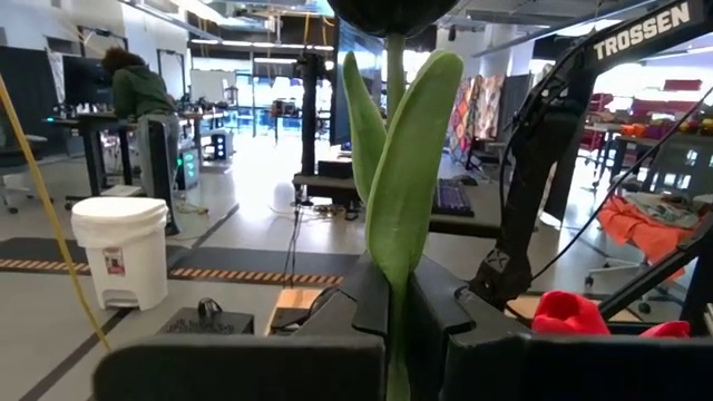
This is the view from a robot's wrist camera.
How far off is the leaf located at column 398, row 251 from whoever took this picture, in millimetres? 87
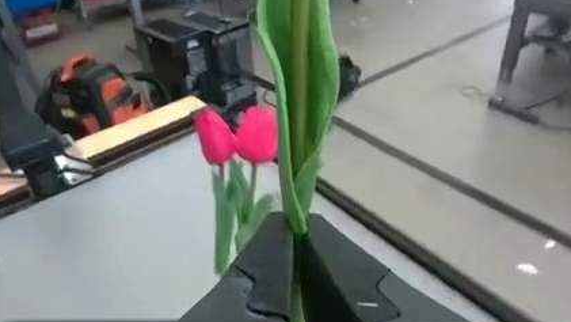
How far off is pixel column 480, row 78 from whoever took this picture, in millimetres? 2892
